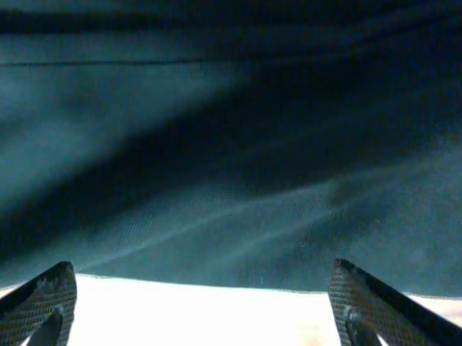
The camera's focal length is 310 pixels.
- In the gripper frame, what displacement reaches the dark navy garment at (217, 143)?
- right 7 mm, then up 26 mm, then forward 55 mm
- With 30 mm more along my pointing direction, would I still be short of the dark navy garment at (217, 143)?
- yes
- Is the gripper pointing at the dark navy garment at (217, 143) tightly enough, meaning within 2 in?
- yes
